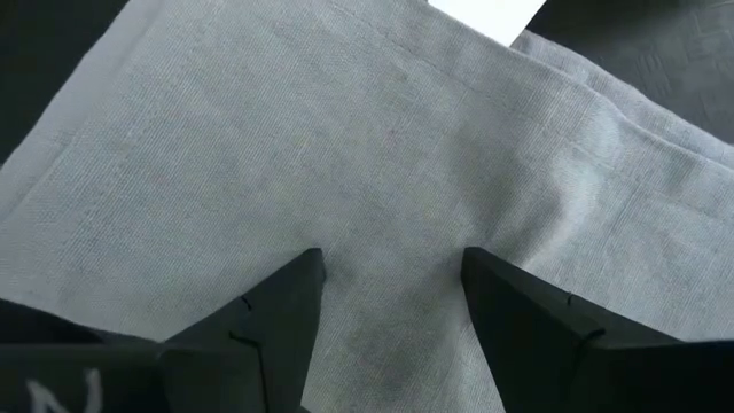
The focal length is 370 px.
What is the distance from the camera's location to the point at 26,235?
10.6cm

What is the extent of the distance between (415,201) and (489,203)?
2.2 cm

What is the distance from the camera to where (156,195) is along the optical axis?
10.9cm

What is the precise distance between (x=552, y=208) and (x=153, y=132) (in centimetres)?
11.9

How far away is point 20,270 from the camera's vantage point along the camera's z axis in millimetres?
105

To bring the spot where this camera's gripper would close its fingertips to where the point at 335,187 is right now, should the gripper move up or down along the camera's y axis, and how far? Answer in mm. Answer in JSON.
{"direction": "up", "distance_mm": 24}

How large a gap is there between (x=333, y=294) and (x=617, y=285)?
3.30 inches

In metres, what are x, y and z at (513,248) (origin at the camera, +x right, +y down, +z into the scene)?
(0.043, 0.013, 0.108)

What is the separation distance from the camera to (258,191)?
111mm

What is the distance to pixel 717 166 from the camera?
0.349ft

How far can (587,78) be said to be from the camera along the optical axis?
0.11 meters

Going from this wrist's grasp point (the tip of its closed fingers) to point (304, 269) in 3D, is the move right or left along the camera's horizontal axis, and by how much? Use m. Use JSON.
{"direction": "left", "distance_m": 0.025}

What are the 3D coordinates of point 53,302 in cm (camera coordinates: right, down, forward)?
(-8.9, 2.8, 10.6)

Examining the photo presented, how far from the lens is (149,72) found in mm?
113

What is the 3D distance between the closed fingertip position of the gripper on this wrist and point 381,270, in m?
0.006

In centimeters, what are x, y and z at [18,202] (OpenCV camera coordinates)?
(-10.1, -0.1, 10.8)

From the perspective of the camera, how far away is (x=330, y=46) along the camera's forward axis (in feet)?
0.38

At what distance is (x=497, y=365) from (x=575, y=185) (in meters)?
0.06

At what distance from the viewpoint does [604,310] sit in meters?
0.07

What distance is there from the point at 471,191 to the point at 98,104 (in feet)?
0.38

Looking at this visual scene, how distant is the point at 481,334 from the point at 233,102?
0.319ft

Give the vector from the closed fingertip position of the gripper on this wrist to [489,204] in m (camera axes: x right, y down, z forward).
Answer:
(0.026, -0.019, 0.000)
